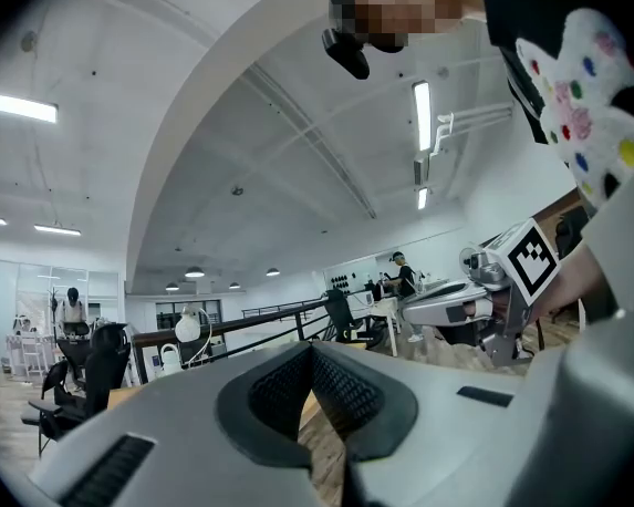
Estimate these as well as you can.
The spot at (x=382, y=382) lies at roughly 2.2 in from the camera.
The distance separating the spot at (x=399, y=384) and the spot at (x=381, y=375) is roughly 0.4 in.
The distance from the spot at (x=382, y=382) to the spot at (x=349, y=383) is 0.8 in.
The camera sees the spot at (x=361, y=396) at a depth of 2.4 in.
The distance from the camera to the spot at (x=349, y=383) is 2.8 in.
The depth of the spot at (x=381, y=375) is 2.4 in.
